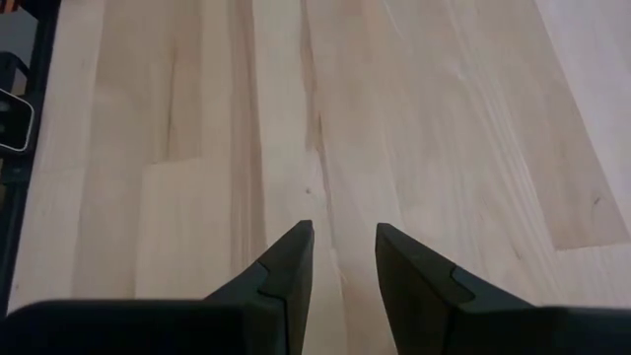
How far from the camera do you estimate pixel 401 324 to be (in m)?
0.088

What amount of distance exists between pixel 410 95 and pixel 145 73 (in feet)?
0.727

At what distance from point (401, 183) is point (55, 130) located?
0.282 meters

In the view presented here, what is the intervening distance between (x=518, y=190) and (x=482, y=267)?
5.9 cm

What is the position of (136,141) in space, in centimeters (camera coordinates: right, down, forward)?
(-14.5, -2.9, 25.3)

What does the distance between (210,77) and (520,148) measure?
0.800 ft

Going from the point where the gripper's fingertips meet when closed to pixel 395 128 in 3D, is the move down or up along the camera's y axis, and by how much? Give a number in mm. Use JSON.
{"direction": "up", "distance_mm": 55}

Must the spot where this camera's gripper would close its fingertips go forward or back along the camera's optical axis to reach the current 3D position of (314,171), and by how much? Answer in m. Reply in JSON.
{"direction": "forward", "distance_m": 0.124}

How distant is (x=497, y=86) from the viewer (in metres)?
0.242

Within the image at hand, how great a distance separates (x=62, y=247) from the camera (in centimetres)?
23.2

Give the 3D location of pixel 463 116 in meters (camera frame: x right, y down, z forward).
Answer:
(0.107, -0.046, 0.237)

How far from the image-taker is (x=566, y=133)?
22.6 cm

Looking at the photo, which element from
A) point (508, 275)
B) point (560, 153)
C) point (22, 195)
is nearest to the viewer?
point (508, 275)

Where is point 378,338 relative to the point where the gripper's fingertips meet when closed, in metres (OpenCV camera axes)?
(0.026, 0.081, 0.088)

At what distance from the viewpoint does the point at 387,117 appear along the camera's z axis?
0.241 meters

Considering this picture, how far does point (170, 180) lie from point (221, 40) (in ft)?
0.422

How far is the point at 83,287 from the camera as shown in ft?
0.727

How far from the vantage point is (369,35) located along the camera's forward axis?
26.5cm

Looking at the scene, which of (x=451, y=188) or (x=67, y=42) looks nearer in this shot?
(x=451, y=188)

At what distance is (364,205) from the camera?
223 millimetres

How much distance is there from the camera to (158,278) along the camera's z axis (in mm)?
219

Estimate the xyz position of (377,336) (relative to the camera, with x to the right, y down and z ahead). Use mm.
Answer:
(36, 98, 198)

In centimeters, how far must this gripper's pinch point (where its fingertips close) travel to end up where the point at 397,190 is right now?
12.4

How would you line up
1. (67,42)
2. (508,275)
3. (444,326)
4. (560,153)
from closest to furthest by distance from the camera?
(444,326) → (508,275) → (560,153) → (67,42)

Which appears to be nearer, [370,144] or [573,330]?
[573,330]

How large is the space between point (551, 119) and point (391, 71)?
121mm

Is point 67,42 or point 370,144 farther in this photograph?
point 67,42
